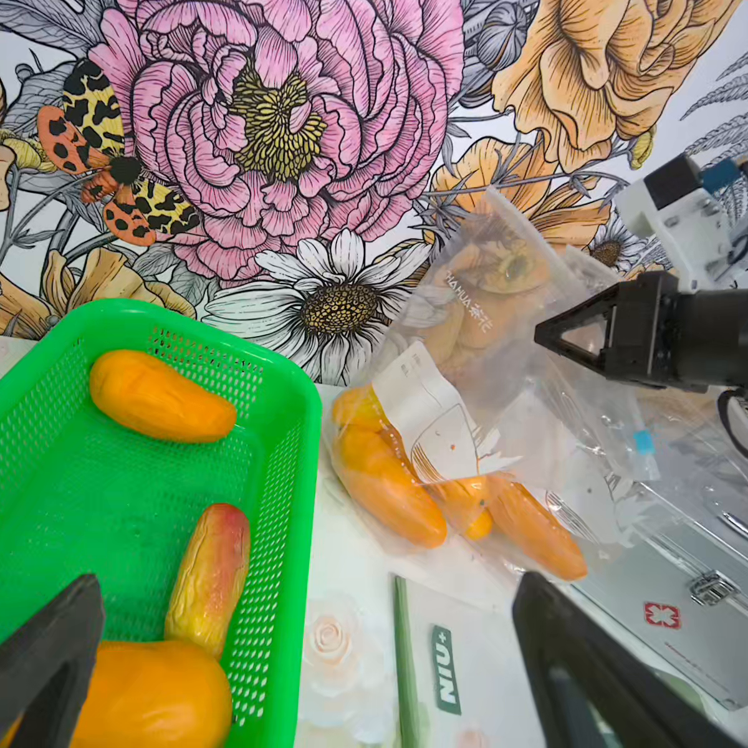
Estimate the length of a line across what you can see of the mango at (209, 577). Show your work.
Physical size ≈ 5.4 cm
Opposite edges: (180, 568), (242, 588)
Apparent size = √((242 - 180)² + (588 - 568)²) = 65 px
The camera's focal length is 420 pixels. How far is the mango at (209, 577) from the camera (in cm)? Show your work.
Depth = focal length × physical size / apparent size = 420 × 5.4 / 65 = 34.9 cm
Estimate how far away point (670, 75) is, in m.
0.464
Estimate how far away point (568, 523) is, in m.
0.443
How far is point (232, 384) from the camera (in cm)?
48.2
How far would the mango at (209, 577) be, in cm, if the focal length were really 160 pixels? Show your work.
Depth = focal length × physical size / apparent size = 160 × 5.4 / 65 = 13.3 cm
